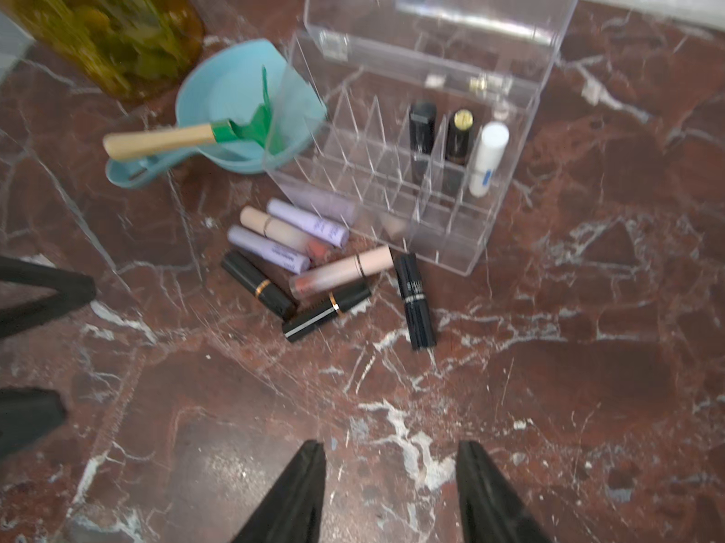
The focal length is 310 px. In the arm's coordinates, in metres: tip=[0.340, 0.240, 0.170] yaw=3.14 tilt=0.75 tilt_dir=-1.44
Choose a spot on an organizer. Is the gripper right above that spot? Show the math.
Organizer: pixel (379, 56)
Spot straight below the gripper: (414, 402)
Offset right in the picture ≈ -0.016 m
Offset up in the picture ≈ 0.224 m
Picture right, in the arm's axes = (cos(yaw), sin(yaw)) = (cos(3.14), sin(3.14)) = (-1.000, 0.002)
Picture up, in the arm's axes = (-sin(yaw), cos(yaw)) = (-0.002, -1.000)
Move = offset right × picture right + offset up × picture up = -0.016 × (-1.000, 0.002) + 0.224 × (-0.002, -1.000) = (0.016, -0.224) m
Goal = tip + move = (0.340, 0.240) + (0.016, -0.224) = (0.356, 0.016) m
Length of the move = √(0.016² + (-0.224)²) = 0.225 m
Lined up (within 0.02 m)? 0.225 ≥ 0.02, so no
